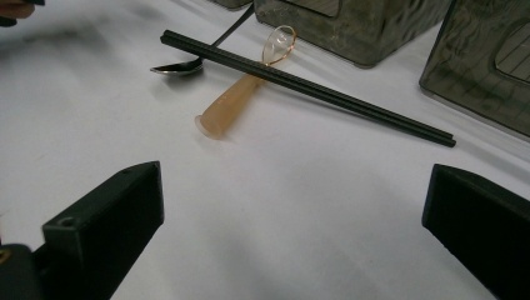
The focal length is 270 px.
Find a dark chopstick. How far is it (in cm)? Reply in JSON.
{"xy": [171, 39], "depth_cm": 23.1}
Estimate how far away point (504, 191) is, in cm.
7.1
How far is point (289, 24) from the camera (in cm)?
25.7
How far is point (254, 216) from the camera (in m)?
0.15
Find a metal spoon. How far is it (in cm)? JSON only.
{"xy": [186, 68], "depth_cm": 23.2}
